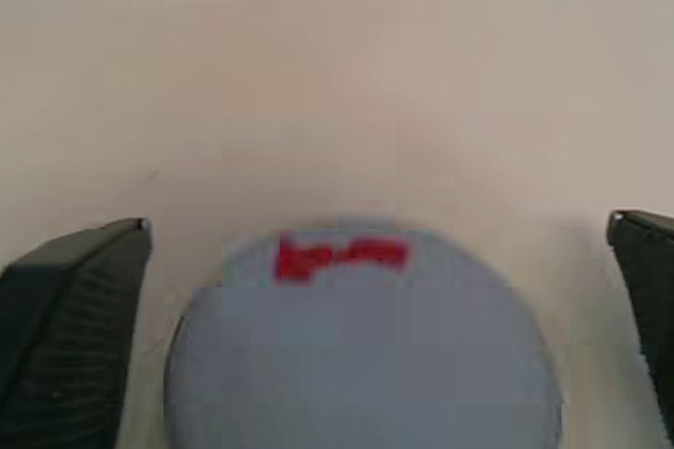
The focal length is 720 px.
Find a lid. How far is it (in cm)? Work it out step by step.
Location: (360, 411)
Edge pixels: (164, 411), (562, 411)
Size in the image = 562 − 164 = 398 px
True size ≈ 4.2 cm
Distance from the camera = focal length × true size ÷ size in the image = 720 × 4.2 ÷ 398 = 7.6 cm
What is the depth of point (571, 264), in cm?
10.7
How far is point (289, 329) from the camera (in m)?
0.08
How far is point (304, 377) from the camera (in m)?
0.08
